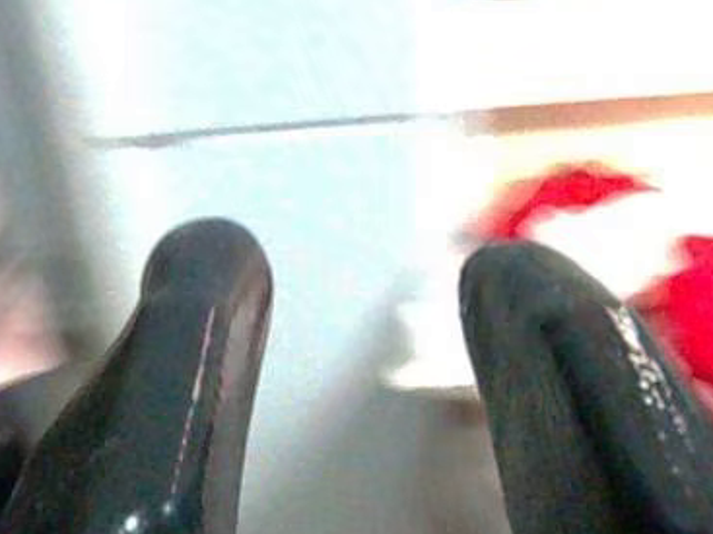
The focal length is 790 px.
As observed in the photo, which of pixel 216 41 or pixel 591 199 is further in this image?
pixel 591 199

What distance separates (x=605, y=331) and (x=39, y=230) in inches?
9.68

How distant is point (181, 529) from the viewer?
0.191 feet

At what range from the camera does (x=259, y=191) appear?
11.29 inches

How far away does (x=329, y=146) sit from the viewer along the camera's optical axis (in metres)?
0.279

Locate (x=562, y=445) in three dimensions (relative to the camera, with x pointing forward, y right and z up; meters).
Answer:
(0.072, 0.018, -0.015)

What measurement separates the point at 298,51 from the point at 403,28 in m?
0.035

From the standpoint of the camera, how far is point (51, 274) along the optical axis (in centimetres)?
29.0

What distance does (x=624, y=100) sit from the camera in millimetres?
527

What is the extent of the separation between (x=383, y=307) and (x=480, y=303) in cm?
22.2

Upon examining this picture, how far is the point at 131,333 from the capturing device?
74mm

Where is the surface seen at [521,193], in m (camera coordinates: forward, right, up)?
(0.440, 0.090, 0.041)

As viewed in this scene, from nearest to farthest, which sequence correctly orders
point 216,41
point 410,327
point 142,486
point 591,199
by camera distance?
point 142,486
point 216,41
point 410,327
point 591,199

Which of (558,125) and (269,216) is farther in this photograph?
(558,125)

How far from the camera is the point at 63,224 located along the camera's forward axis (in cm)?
27.9

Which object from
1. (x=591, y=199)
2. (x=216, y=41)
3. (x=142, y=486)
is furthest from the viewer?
(x=591, y=199)

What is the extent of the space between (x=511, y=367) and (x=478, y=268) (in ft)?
0.056

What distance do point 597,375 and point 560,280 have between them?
16mm

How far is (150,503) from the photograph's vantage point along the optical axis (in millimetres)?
58

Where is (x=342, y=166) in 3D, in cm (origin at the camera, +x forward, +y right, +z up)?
(28.4, -0.5, 3.7)

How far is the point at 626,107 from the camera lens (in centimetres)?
52.6

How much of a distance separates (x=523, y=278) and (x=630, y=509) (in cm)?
3.1

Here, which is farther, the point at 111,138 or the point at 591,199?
the point at 591,199
